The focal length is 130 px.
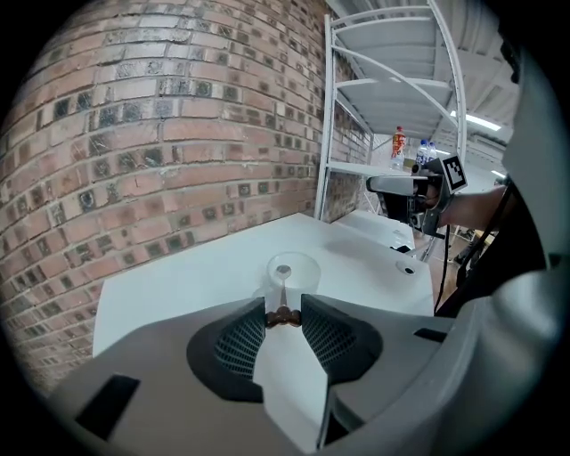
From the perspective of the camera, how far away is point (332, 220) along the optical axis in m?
1.103

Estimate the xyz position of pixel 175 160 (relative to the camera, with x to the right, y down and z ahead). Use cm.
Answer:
(-28.4, -17.0, 26.8)

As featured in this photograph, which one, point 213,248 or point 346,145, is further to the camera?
point 346,145

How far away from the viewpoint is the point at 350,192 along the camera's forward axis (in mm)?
1221

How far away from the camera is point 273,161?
19.36 inches

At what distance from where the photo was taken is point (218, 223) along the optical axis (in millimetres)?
420

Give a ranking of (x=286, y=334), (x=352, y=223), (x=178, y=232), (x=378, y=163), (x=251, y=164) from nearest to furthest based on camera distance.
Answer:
1. (x=286, y=334)
2. (x=178, y=232)
3. (x=251, y=164)
4. (x=352, y=223)
5. (x=378, y=163)

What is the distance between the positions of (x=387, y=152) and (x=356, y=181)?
511mm

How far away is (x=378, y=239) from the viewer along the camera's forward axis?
2.862 feet

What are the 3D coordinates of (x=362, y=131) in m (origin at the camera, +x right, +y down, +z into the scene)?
(0.719, -0.888, 0.996)

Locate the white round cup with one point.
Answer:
(305, 265)

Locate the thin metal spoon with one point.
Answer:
[282, 288]

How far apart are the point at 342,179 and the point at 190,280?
111.5 centimetres

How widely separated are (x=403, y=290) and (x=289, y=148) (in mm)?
622

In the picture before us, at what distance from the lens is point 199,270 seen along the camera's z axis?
0.963 ft

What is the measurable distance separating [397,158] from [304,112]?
0.478 metres

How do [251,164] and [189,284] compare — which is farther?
[251,164]

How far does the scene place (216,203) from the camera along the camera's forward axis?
395 millimetres

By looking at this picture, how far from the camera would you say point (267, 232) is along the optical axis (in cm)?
49.9
